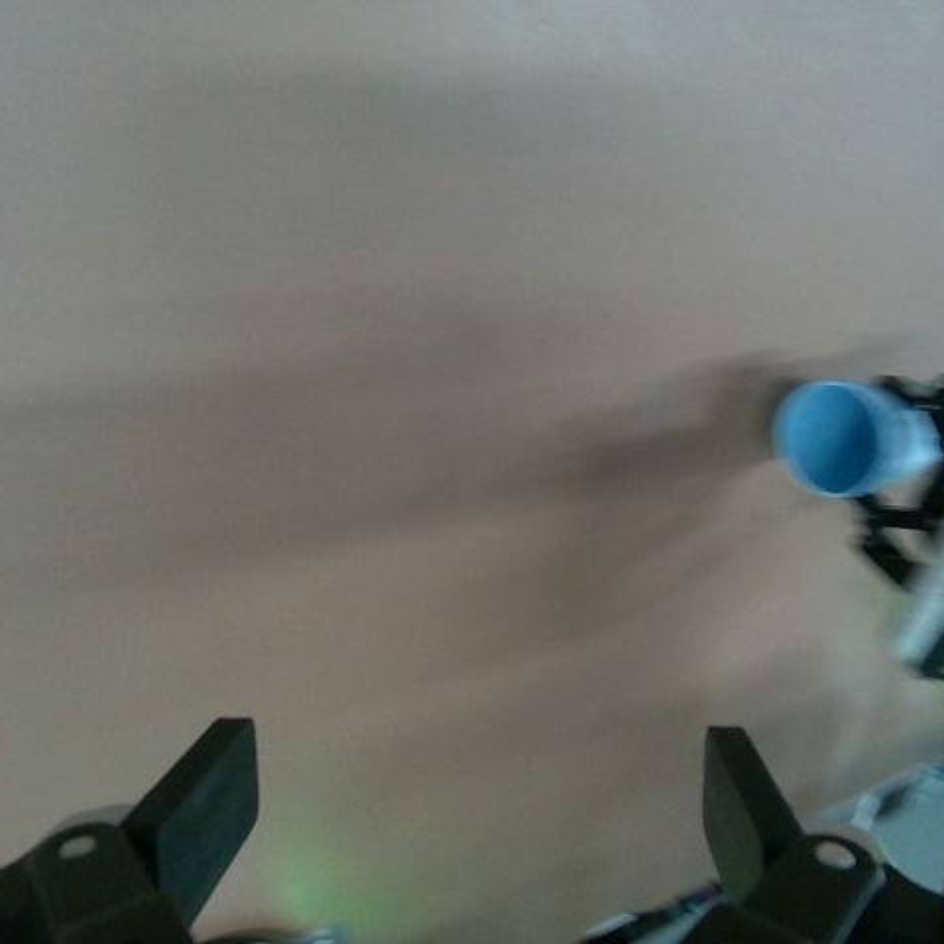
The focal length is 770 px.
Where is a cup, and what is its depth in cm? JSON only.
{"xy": [850, 435], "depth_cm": 52.0}
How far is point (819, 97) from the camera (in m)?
0.471
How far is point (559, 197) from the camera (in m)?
0.422
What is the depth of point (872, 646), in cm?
83.9
